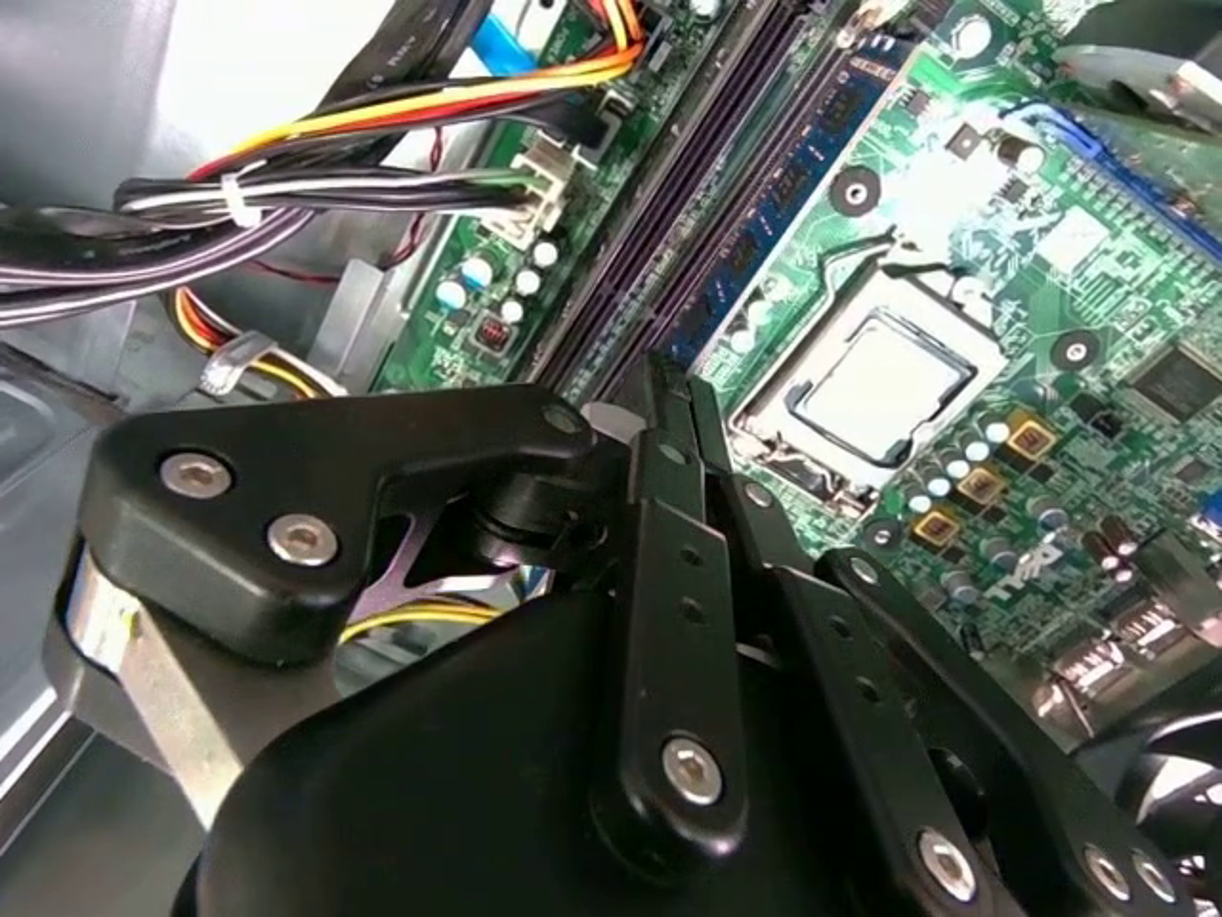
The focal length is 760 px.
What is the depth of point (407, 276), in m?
0.213
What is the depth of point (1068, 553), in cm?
23.3
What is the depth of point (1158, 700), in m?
0.195
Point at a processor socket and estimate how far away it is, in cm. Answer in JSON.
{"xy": [892, 362], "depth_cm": 20.0}
